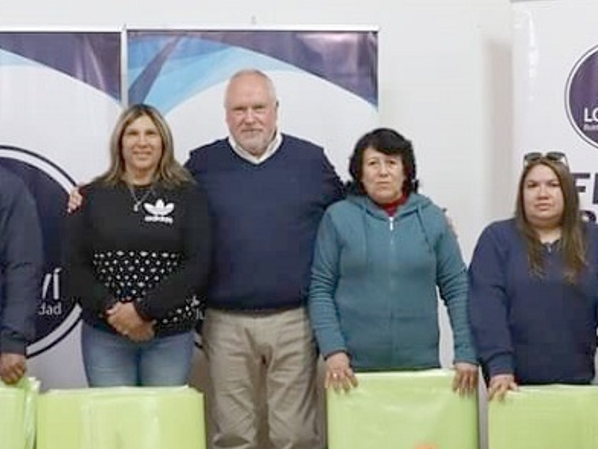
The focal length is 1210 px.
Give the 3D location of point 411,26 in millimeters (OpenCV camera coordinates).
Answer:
(413, -729, 4494)

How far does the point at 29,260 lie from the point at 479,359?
1.33m

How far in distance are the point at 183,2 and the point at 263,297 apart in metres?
1.30

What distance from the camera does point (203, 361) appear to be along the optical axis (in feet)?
14.3

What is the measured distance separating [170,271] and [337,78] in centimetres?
107

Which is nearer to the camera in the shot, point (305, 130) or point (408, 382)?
point (408, 382)

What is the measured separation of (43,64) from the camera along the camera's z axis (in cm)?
411

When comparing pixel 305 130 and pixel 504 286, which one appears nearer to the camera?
pixel 504 286

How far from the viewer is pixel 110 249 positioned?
352cm

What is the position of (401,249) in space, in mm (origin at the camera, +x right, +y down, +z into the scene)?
(299, 73, 3534)

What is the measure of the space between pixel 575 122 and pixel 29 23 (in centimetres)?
193

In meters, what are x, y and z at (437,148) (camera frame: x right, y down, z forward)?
(0.51, -0.28, 4.52)

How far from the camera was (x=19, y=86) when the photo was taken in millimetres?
4102

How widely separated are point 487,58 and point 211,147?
1.30 meters

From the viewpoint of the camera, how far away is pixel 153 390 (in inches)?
133

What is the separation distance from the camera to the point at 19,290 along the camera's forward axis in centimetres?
348

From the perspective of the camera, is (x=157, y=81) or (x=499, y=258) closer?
(x=499, y=258)

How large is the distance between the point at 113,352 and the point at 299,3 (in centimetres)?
156

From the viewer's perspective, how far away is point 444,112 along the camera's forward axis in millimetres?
4526

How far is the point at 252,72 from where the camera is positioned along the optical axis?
366 cm

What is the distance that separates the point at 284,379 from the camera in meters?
3.69
